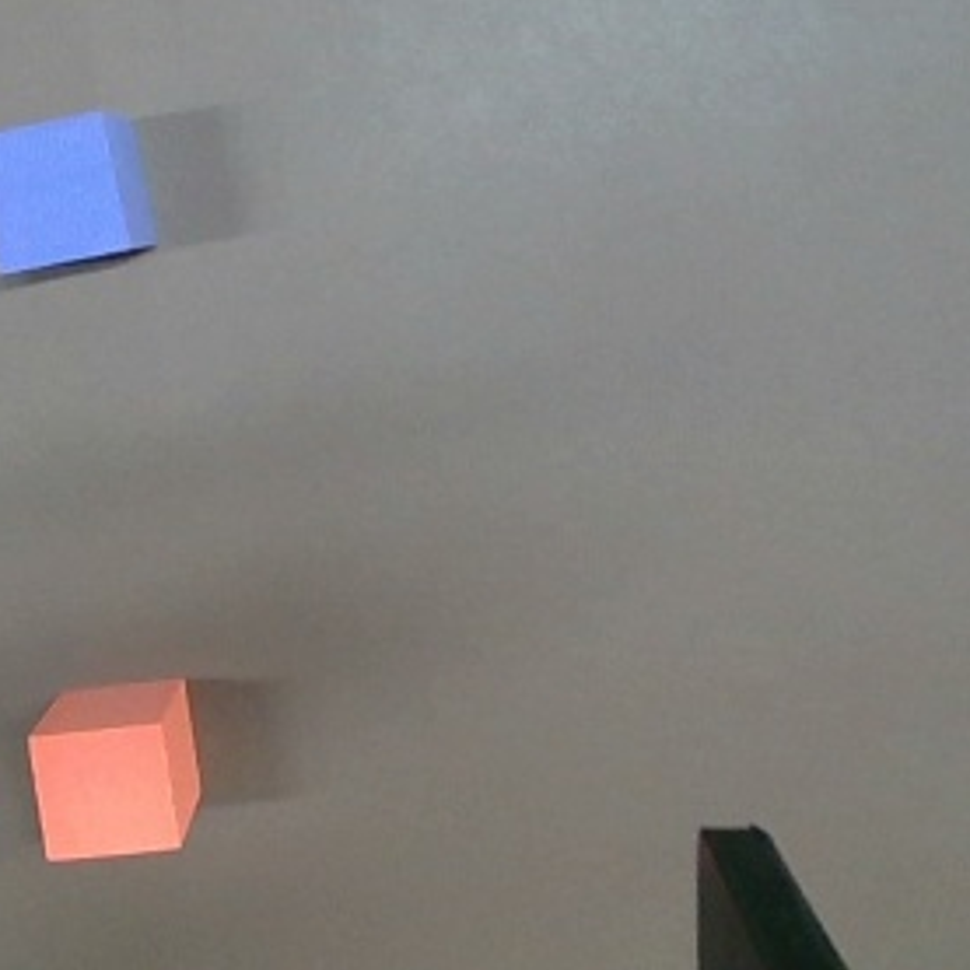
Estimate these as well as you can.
Query: Ignore everything else; how wide is the plain orange block at (113, 751)? [centimetres] Tell me briefly.
Result: Around 7.1 cm across.
Query: camera to the blue block at (57, 183) distance pls
[centimetres] Answer in a sentence.
Result: I'd say 57.6 cm.
